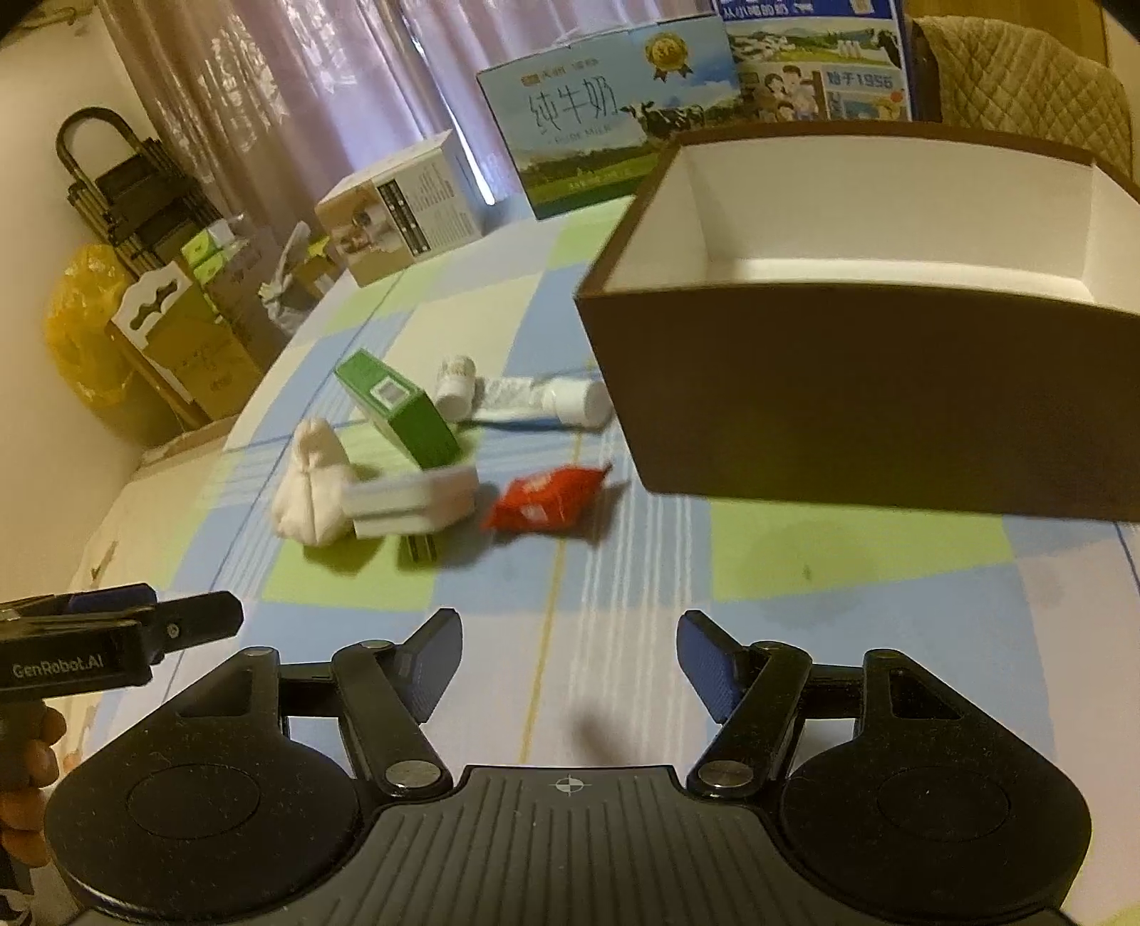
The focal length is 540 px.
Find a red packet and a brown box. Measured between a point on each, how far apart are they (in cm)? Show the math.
Red packet: at (552, 499), depth ≈ 26.0 cm
Brown box: at (848, 313), depth ≈ 15.5 cm
Gap across the image ≈ 12.0 cm
Depth gap = 26.0 - 15.5 = 10.5 cm
Total distance = √(gap across the image² + depth gap²) = √(12.0² + 10.5²) = 15.9 cm
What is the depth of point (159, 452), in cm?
129.4
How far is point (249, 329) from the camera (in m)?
1.088
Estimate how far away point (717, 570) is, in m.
0.236
